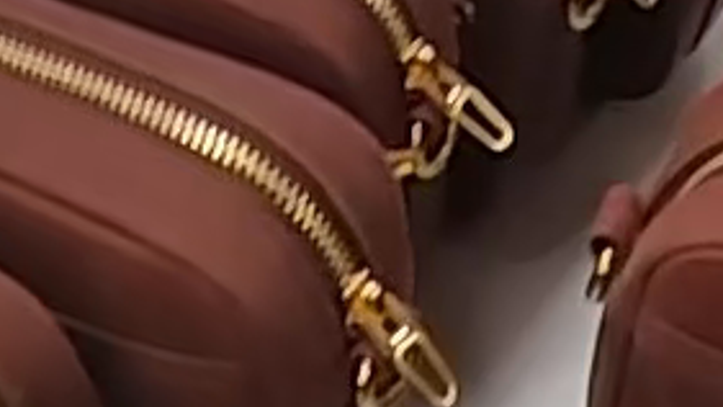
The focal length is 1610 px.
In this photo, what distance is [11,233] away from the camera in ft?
1.033

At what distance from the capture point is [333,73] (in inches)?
13.80

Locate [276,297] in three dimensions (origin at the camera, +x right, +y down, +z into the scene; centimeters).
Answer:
(-1.6, 1.8, 30.7)

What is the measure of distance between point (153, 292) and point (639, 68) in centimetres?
21.9

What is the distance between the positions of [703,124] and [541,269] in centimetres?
14.2

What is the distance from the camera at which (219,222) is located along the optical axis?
30.5 cm

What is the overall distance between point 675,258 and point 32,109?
5.09 inches

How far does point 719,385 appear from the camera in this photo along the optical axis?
0.313m

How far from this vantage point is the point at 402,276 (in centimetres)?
32.5

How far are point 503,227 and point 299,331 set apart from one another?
16.4 cm

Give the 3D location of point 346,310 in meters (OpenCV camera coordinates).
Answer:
(-0.003, 0.021, 0.320)

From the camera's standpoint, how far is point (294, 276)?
31.0 cm

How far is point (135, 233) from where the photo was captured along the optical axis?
302 mm

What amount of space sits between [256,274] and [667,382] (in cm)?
8.5

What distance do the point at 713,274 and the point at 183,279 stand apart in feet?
0.324

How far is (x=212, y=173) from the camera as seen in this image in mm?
312

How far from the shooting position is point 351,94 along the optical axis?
0.354 metres

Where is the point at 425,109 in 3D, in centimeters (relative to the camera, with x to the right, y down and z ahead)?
(1.5, -2.1, 36.7)
